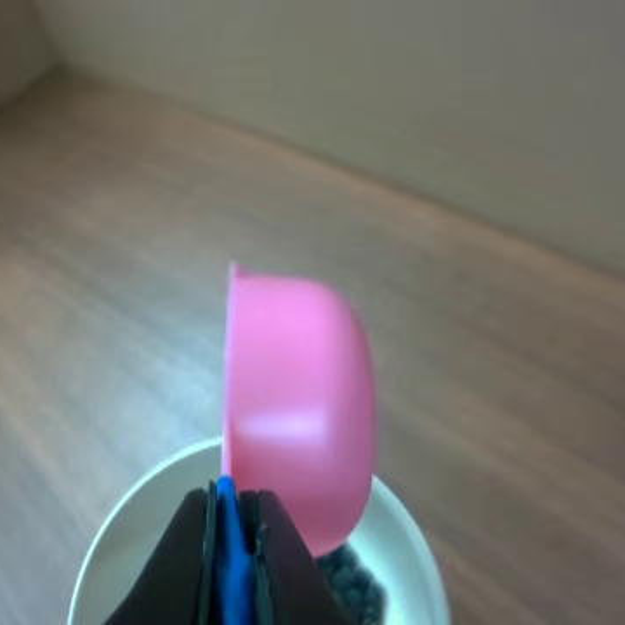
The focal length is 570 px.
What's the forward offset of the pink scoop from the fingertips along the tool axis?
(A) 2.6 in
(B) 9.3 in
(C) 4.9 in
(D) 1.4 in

D

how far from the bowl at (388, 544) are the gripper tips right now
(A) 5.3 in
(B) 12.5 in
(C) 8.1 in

C

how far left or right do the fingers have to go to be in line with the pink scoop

0.6 in to the right

